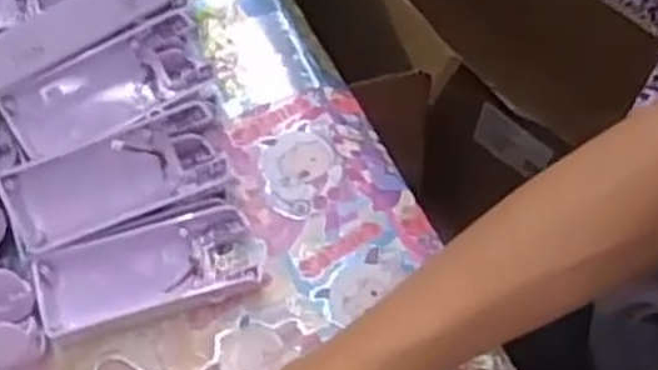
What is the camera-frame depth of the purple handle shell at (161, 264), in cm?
43.1
